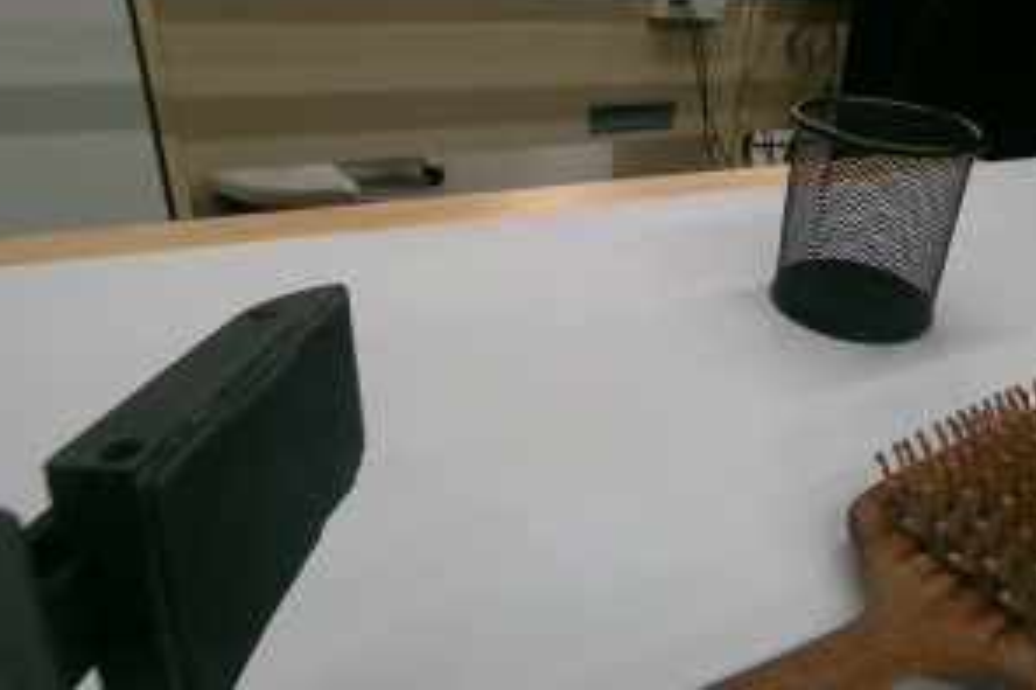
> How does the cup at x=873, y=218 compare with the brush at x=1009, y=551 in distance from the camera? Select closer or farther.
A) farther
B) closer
A)
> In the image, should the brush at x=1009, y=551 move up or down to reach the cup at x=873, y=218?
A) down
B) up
B)
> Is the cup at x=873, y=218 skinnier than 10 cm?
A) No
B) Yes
B)
